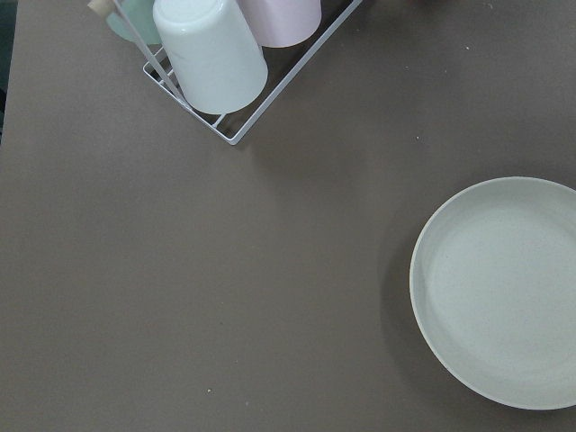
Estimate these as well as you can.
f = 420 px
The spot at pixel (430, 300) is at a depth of 15 in.
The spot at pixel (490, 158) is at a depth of 16 in.
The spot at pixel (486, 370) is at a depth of 15 in.
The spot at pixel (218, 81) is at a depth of 13 in.
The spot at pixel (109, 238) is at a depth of 17 in.
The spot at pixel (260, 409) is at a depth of 15 in.
